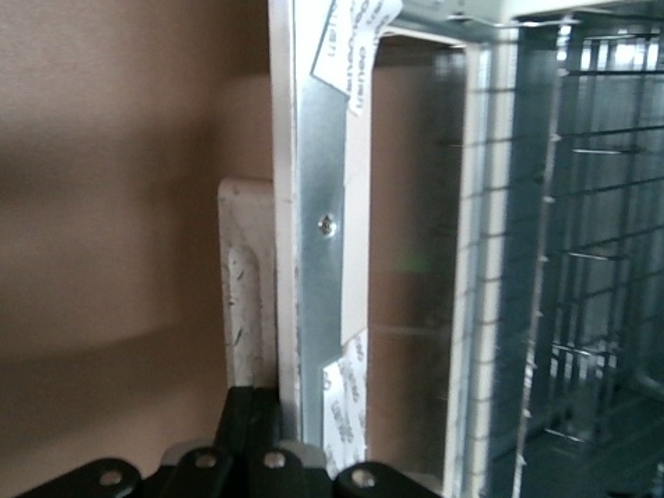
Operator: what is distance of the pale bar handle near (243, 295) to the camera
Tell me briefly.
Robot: The camera is separated from the pale bar handle near (243, 295) by 6.1 inches.
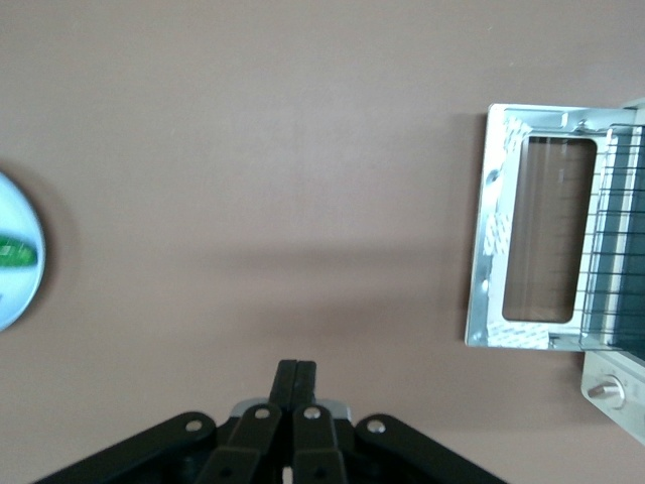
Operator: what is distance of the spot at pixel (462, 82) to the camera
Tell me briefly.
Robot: The camera is separated from the spot at pixel (462, 82) by 18.5 inches.
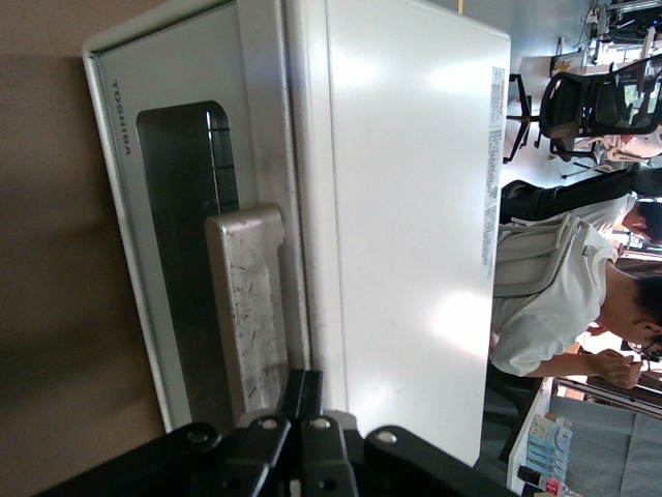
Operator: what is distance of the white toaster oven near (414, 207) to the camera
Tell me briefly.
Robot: The camera is separated from the white toaster oven near (414, 207) by 7.8 inches.
